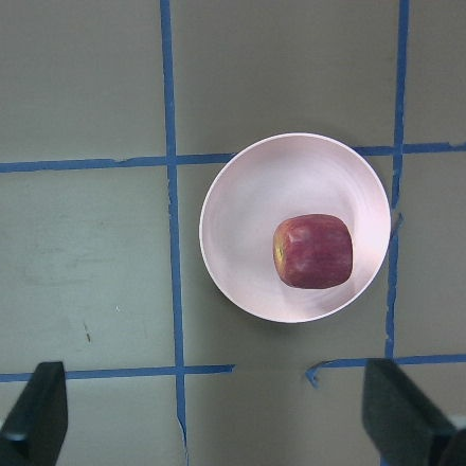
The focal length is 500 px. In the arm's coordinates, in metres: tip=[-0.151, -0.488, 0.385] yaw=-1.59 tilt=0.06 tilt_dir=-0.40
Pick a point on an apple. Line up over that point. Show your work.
Apple: pixel (311, 244)
Spot straight below the gripper: (189, 233)
Error right in the picture ≈ 0.112 m
Error up in the picture ≈ -0.002 m
Picture right, in the arm's axes = (cos(yaw), sin(yaw)) = (cos(-1.59), sin(-1.59)) = (-0.019, -1.000)
Picture up, in the arm's axes = (-sin(yaw), cos(yaw)) = (1.000, -0.019)
Move = error right * picture right + error up * picture up = 0.112 * (-0.019, -1.000) + (-0.002) * (1.000, -0.019) = (-0.004, -0.112) m
Goal = tip + move = (-0.151, -0.488) + (-0.004, -0.112) = (-0.155, -0.600) m
Length of the move = sqrt((-0.004)^2 + (-0.112)^2) = 0.112 m
Already lined up (within 0.02 m)? 0.112 >= 0.02, so no
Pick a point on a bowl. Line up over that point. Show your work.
Bowl: pixel (298, 174)
Spot straight below the gripper: (189, 233)
Error right in the picture ≈ 0.114 m
Error up in the picture ≈ 0.062 m
Picture right, in the arm's axes = (cos(yaw), sin(yaw)) = (cos(-1.59), sin(-1.59)) = (-0.019, -1.000)
Picture up, in the arm's axes = (-sin(yaw), cos(yaw)) = (1.000, -0.019)
Move = error right * picture right + error up * picture up = 0.114 * (-0.019, -1.000) + 0.062 * (1.000, -0.019) = (0.060, -0.115) m
Goal = tip + move = (-0.151, -0.488) + (0.060, -0.115) = (-0.091, -0.603) m
Length of the move = sqrt(0.060^2 + (-0.115)^2) = 0.130 m
Already lined up (within 0.02 m)? 0.130 >= 0.02, so no
